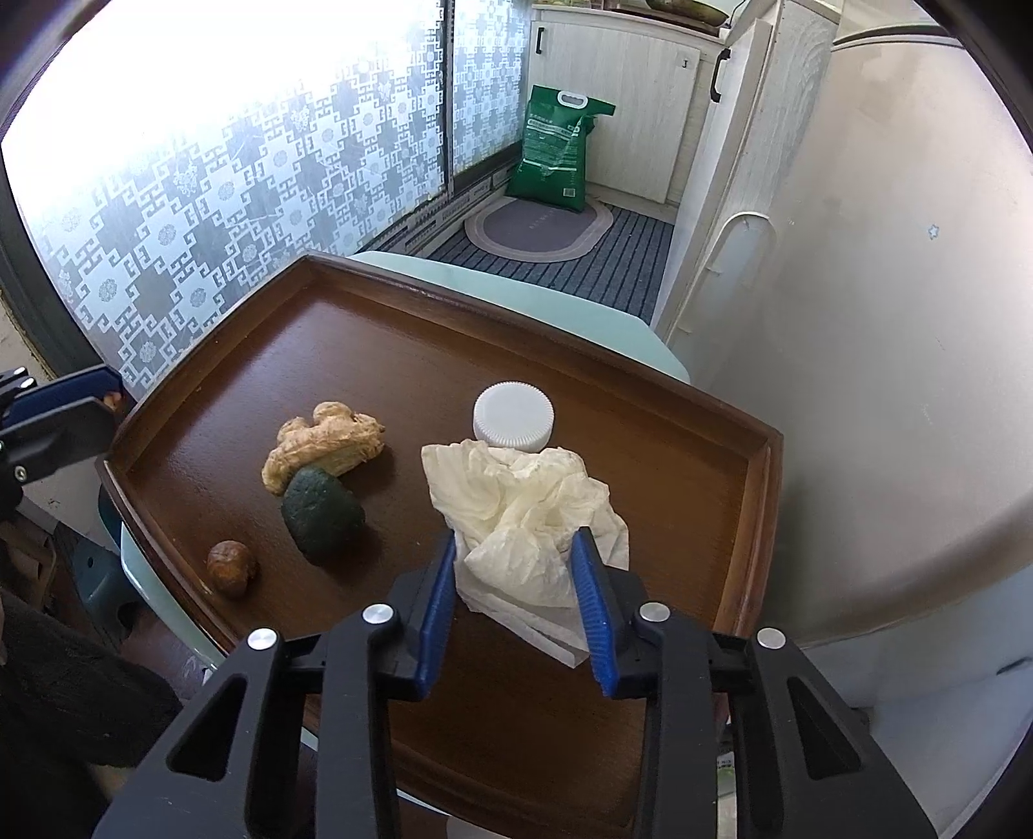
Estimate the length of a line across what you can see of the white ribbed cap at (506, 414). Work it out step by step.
Real span ≈ 3.1 cm
Edge pixels: (474, 408), (554, 423)
Apparent span = sqrt((554 - 474)^2 + (423 - 408)^2) = 81 px
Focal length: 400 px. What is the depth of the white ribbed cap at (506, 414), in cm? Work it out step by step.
Distance from the camera = focal length * real span / apparent span = 400 * 3.1 / 81 = 15.3 cm
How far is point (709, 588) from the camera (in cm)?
12.5
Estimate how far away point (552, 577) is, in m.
0.109
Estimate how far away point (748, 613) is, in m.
0.106
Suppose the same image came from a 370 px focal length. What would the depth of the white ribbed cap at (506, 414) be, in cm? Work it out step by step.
Distance from the camera = focal length * real span / apparent span = 370 * 3.1 / 81 = 14.2 cm
